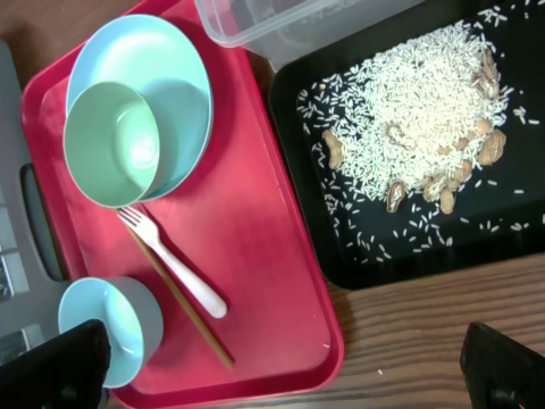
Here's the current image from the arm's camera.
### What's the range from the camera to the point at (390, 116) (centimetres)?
29.7 cm.

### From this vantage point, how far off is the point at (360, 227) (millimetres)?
318 mm.

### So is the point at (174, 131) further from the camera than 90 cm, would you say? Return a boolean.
False

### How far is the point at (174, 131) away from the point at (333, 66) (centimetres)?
16.6 cm.

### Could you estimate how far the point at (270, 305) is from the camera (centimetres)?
35.9 cm.

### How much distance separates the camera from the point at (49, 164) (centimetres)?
45.2 cm.

